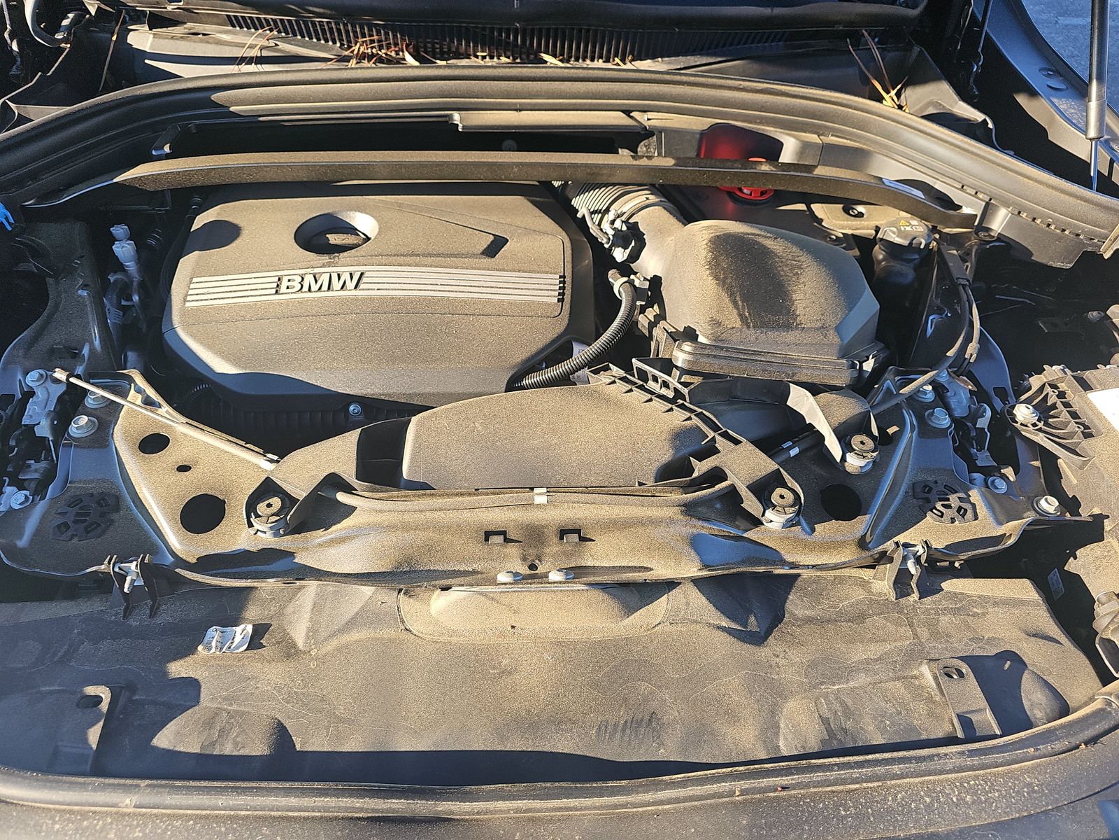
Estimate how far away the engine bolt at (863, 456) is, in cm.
69.4
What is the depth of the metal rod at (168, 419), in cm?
76.7
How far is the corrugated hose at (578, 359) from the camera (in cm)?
85.2
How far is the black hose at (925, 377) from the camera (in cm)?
77.8
